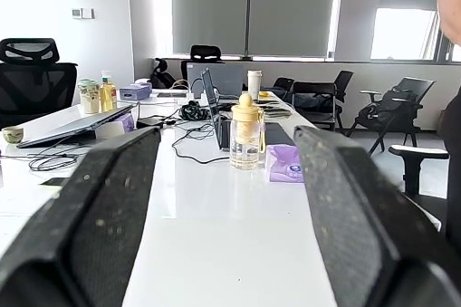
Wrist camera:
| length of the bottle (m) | 0.191 |
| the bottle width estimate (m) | 0.085 |
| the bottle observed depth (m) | 0.663 |
